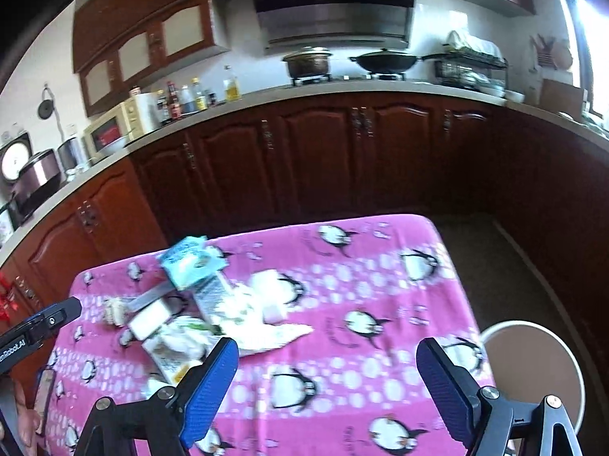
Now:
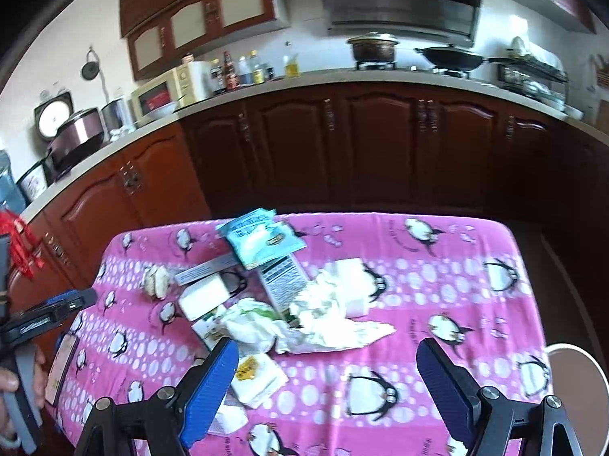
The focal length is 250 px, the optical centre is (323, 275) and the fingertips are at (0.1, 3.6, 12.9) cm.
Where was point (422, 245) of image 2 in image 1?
[336, 248]
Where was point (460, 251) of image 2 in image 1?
[375, 248]
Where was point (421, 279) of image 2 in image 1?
[336, 280]
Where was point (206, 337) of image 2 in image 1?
[153, 353]
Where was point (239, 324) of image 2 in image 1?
[173, 337]
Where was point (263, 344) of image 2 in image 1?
[192, 352]
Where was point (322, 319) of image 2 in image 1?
[241, 326]
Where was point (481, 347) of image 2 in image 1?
[399, 336]
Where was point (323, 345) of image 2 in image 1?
[243, 348]
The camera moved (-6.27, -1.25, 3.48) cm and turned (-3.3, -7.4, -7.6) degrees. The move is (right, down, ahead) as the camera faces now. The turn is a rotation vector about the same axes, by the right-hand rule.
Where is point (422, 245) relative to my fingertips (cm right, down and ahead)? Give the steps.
Match in image 1: (336, 248)
Lens distortion: too large to triangulate
Depth ≈ 31.7 cm
Right of the camera ≈ 13.3 cm
Down from the camera ≈ -4.0 cm
From the fingertips = (right, down, depth) - fingertips = (13.3, -4.0, 31.7) - (0.1, 3.6, 12.9) = (13.2, -7.6, 18.8) cm
Would the fingertips close on that exact spot? no
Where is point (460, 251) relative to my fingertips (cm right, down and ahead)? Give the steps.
Match in image 1: (375, 248)
Lens distortion: too large to triangulate
Depth ≈ 30.4 cm
Right of the camera ≈ 18.7 cm
Down from the camera ≈ -3.3 cm
From the fingertips = (right, down, depth) - fingertips = (18.7, -3.3, 30.4) - (0.1, 3.6, 12.9) = (18.6, -6.9, 17.5) cm
Would the fingertips close on that exact spot? no
